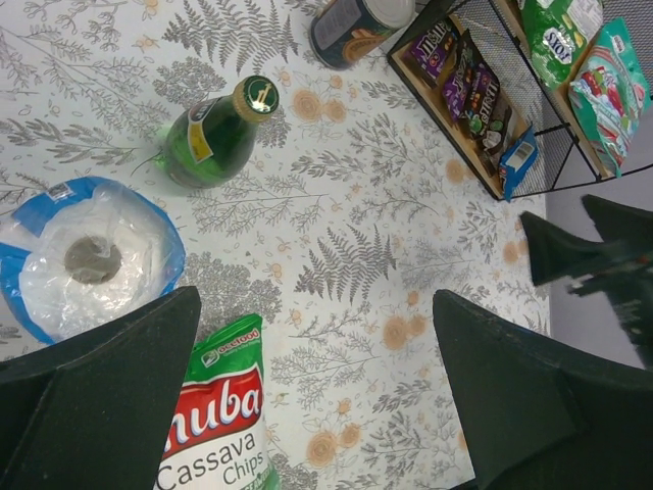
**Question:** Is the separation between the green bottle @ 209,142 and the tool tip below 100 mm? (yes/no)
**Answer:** no

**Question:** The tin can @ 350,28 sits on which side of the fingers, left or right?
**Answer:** right

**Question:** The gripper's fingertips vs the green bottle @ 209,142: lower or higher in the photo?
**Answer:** lower

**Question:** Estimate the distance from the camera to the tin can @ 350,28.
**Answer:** 432 mm

